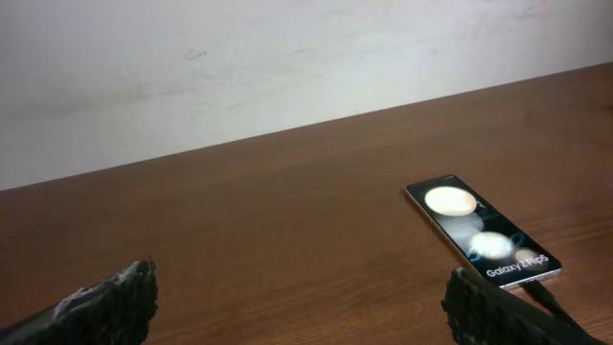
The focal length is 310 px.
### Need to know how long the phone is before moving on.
16.6 cm

